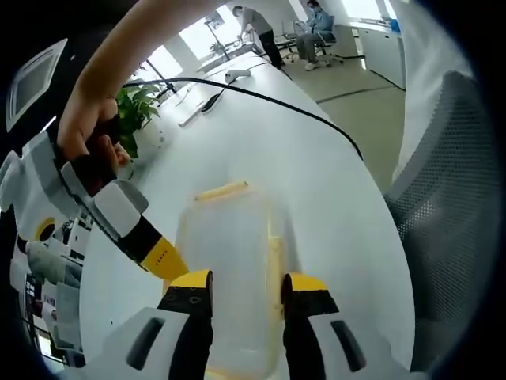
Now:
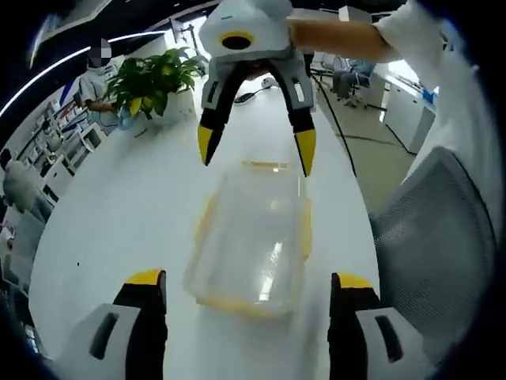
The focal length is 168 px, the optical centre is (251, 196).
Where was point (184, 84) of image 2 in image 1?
[145, 116]
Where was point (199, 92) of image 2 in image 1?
[171, 113]
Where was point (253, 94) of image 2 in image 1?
[219, 95]
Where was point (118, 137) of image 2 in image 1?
hidden
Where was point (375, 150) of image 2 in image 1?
[370, 100]
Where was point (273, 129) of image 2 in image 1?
[244, 126]
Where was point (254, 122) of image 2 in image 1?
[224, 126]
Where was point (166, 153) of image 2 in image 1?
[151, 195]
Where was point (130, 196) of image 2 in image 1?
hidden
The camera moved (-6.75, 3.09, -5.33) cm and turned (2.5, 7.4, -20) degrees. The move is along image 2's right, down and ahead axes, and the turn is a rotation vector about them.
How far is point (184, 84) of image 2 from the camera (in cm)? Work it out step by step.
Same point in image 1: (145, 116)
Lens distortion: too large to triangulate
Depth by eye ≈ 48.4 cm
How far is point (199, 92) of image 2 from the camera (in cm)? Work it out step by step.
Same point in image 1: (171, 113)
Lens distortion: too large to triangulate
Depth by eye ≈ 83.6 cm
